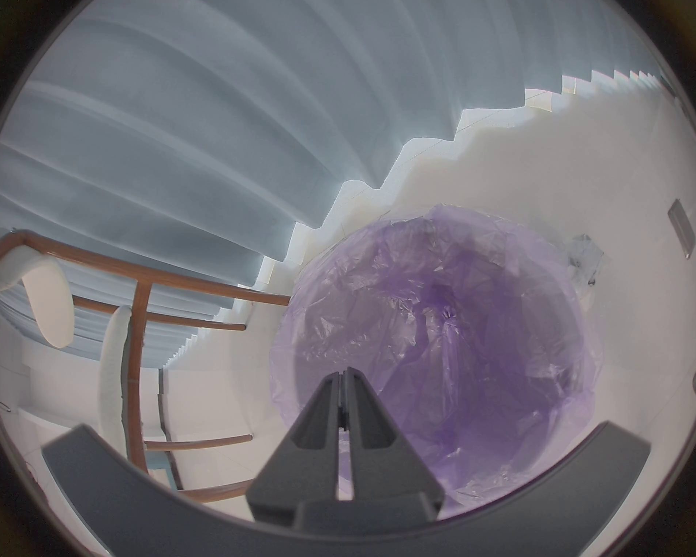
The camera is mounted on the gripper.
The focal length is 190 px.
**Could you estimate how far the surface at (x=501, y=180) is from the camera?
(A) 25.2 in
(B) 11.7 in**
B

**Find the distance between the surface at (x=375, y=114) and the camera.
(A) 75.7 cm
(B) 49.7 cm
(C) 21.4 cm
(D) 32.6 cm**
D

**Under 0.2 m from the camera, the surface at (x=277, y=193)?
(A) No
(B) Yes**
A

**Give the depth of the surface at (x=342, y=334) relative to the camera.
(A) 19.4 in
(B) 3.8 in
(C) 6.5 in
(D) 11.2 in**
C

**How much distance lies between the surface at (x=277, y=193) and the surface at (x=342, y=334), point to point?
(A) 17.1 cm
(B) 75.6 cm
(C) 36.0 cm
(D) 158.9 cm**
C

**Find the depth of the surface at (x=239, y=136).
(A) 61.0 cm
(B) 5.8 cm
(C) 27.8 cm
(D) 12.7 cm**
C

